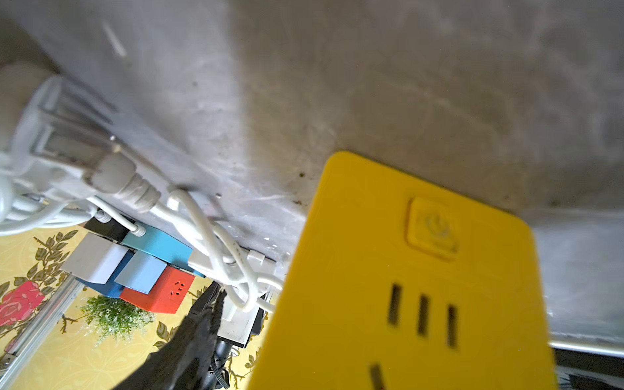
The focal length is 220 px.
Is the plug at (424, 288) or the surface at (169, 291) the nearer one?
It looks like the plug at (424, 288) is nearer.
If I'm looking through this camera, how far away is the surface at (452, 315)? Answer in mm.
That's 48 mm.
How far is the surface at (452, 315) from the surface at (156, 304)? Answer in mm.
Somewhere around 394 mm.
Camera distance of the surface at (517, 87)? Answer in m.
I'd say 0.037 m.
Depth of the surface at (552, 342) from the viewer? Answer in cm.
Somewhere near 13.8 cm.
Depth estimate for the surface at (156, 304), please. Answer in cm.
Estimated at 32.4 cm.
